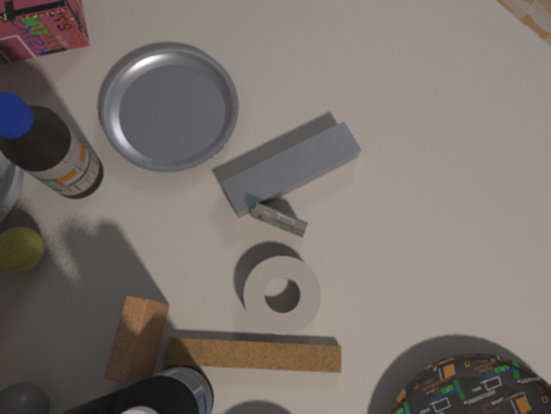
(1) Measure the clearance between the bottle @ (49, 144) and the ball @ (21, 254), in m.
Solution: 0.04
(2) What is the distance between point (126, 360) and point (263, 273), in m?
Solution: 0.14
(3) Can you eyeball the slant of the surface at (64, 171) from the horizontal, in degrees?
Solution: 90
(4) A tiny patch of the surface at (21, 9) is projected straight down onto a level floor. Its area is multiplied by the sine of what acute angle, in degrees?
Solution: 90
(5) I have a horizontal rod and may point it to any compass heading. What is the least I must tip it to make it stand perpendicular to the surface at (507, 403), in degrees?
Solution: 90
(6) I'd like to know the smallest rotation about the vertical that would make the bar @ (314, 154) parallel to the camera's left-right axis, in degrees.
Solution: 28
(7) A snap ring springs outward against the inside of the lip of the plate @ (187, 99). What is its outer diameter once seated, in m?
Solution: 0.13
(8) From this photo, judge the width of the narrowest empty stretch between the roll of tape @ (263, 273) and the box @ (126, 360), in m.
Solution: 0.07
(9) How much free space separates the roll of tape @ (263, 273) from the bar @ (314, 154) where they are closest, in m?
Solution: 0.05
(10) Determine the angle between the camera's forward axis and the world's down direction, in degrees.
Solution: 15
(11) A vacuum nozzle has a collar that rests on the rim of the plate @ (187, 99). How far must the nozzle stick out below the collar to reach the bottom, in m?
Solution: 0.01
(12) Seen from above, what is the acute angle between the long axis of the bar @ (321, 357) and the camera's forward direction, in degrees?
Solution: 88
